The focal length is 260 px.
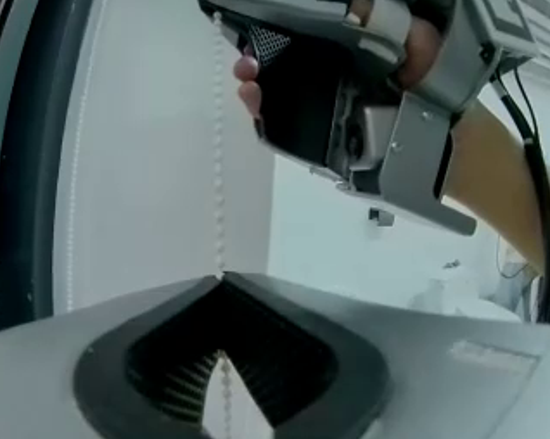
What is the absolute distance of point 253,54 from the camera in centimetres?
12.3

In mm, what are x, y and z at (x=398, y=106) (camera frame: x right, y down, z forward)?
(55, -46, 105)

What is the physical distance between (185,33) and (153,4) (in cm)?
6.0

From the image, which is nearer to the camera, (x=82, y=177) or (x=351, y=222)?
(x=82, y=177)

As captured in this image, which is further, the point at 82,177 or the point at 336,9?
the point at 82,177

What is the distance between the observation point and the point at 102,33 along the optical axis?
194 mm

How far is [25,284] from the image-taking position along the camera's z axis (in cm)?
18.5

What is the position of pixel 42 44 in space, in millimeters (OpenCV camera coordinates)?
(-230, -169, 154)

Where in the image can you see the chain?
[217,144]

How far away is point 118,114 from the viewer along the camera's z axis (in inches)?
8.39

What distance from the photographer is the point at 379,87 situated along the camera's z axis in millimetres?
120

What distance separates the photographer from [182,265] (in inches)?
9.59

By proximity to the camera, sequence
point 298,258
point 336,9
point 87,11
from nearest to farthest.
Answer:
point 336,9
point 87,11
point 298,258

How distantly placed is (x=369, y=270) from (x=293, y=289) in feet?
6.56

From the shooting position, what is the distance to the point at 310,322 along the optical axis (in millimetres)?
80

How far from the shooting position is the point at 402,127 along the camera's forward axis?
0.335 feet

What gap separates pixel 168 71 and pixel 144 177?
0.11 m

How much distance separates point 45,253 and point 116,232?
0.256 ft
